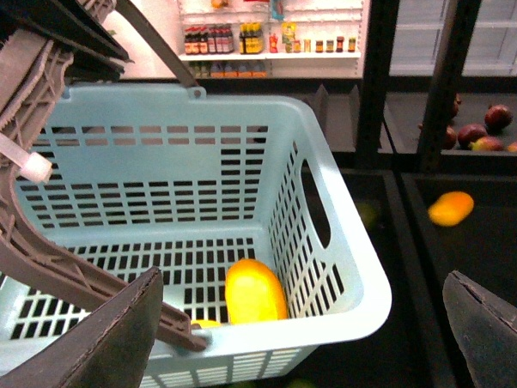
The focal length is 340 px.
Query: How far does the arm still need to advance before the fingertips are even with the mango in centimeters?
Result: 19.4 cm
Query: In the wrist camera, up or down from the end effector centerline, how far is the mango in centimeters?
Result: Down 19.2 cm
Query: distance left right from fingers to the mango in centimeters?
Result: Left 2.9 cm
